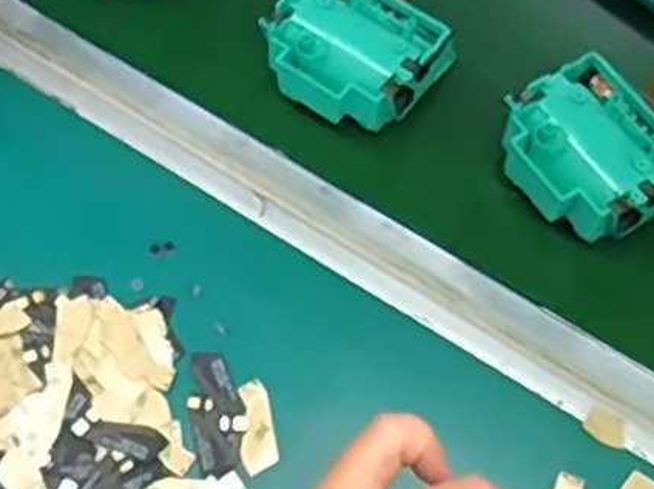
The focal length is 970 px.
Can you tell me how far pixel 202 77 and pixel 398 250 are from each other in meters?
0.140

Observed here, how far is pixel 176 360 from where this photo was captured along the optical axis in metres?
0.404

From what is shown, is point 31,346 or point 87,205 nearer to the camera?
point 31,346

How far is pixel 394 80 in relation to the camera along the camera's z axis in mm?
436

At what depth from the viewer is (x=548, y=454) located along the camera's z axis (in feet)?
1.304

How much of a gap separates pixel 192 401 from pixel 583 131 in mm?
208

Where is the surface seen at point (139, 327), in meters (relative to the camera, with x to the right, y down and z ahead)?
(-0.078, 0.035, 0.406)

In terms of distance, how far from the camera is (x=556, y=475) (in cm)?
39.3

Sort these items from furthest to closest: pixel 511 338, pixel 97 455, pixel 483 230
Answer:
1. pixel 483 230
2. pixel 511 338
3. pixel 97 455

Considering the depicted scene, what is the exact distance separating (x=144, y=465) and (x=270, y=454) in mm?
50

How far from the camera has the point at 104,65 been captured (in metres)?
0.480

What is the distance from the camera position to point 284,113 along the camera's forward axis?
47.8 centimetres

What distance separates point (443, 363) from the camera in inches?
16.14

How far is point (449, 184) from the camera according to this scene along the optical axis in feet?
1.544

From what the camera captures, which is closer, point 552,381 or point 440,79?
point 552,381

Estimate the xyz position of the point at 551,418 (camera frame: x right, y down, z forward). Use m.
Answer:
(0.092, 0.072, 0.405)

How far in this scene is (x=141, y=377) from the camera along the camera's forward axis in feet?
1.302

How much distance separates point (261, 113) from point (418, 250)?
4.20 inches

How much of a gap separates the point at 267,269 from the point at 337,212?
0.048m

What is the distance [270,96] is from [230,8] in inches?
2.32

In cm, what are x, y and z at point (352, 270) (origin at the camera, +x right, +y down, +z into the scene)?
(1.1, 1.1, 42.7)

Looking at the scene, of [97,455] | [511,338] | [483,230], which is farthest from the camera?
[483,230]

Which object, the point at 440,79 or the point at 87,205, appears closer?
the point at 87,205
